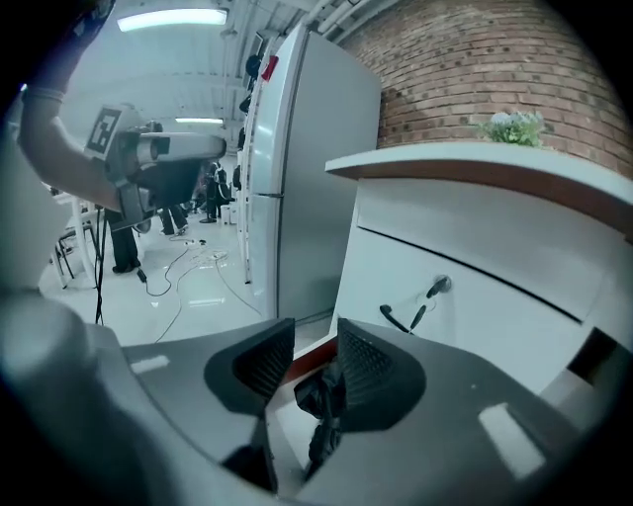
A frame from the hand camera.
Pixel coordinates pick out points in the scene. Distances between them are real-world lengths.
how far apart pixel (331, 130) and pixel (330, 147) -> Around 7.5 centimetres, point to point.
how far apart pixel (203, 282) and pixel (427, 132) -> Around 172.2 centimetres, point to point.
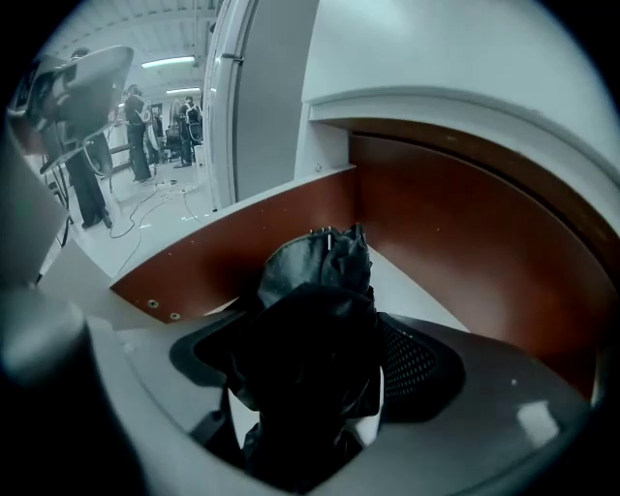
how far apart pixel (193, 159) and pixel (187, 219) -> Around 284.4 centimetres, point to point.
